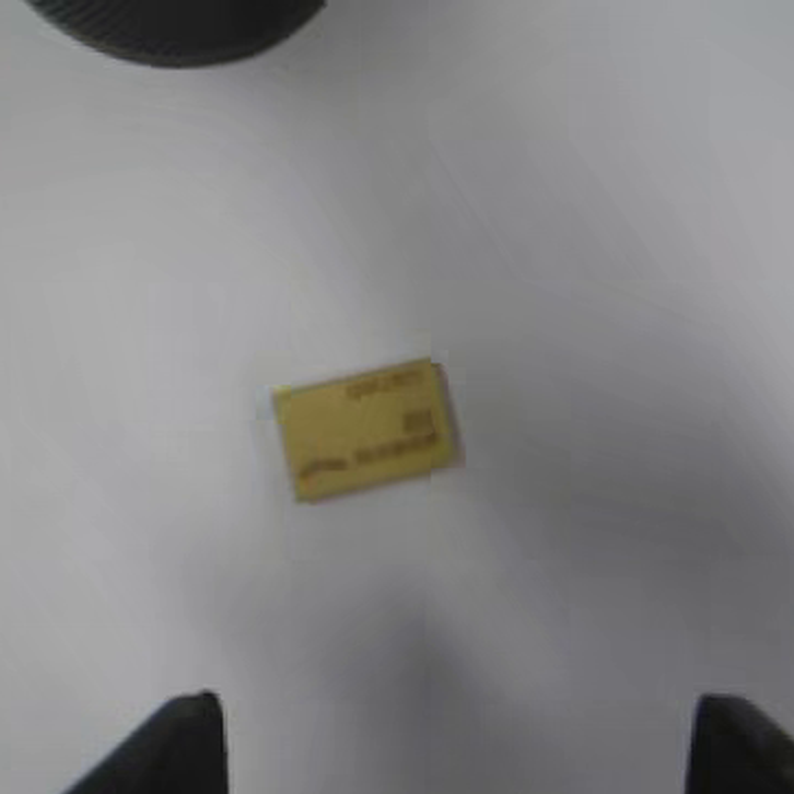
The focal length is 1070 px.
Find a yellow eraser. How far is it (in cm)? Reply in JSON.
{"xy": [375, 427], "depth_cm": 21.1}
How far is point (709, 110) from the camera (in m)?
0.220
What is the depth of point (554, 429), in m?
0.220
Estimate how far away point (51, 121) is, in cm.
21.2
